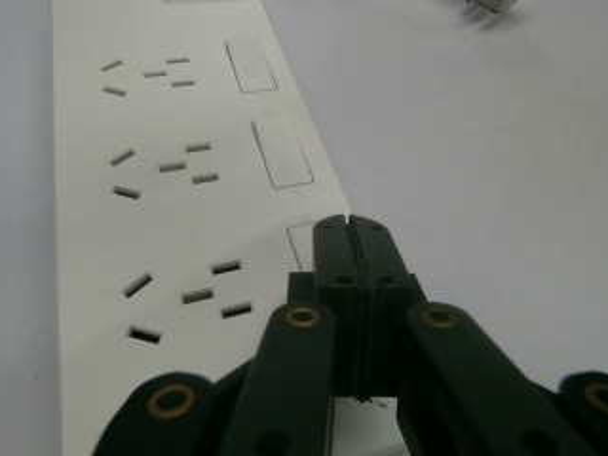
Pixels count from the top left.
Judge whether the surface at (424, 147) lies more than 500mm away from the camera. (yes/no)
no
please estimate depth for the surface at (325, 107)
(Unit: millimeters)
187
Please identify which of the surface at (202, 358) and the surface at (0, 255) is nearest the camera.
surface at (202, 358)
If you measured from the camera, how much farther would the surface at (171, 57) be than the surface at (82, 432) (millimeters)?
66
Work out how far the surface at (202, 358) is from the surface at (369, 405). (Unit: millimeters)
42
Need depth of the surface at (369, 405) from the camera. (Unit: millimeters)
82
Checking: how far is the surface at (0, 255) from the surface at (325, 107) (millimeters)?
137
